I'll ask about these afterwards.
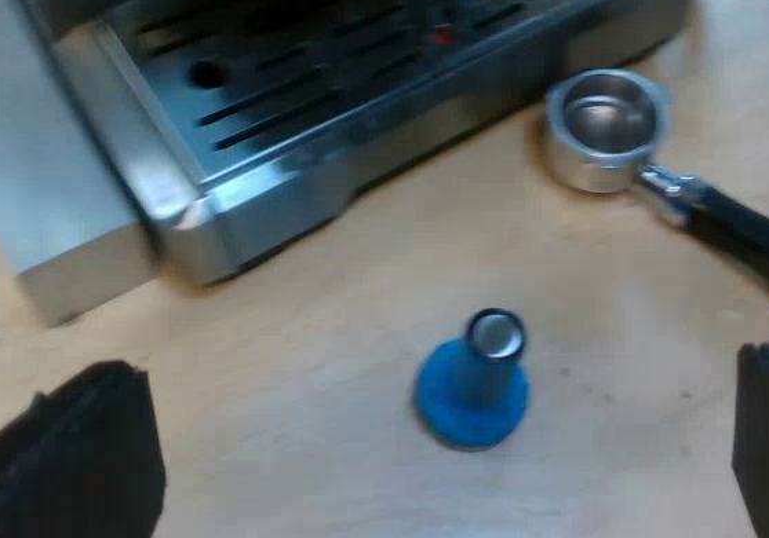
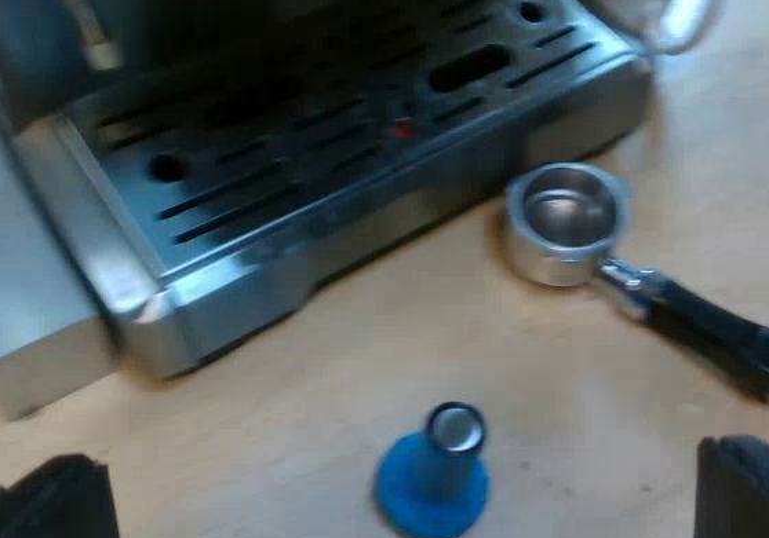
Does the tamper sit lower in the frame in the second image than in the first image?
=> Yes.
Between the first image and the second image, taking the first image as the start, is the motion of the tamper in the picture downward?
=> Yes.
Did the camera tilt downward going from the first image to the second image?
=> No.
